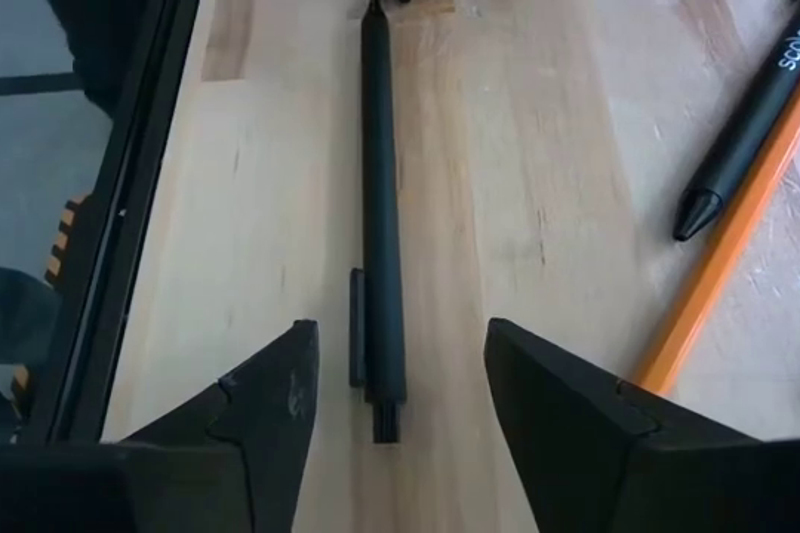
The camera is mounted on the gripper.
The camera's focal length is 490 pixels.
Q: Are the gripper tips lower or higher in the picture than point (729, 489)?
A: Higher
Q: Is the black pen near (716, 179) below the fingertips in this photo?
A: No
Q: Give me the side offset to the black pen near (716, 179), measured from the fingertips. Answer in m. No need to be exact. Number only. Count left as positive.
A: -0.08
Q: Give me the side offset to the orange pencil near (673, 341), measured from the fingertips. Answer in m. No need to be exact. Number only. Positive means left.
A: -0.06
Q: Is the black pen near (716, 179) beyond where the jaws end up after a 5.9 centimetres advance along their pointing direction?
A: No
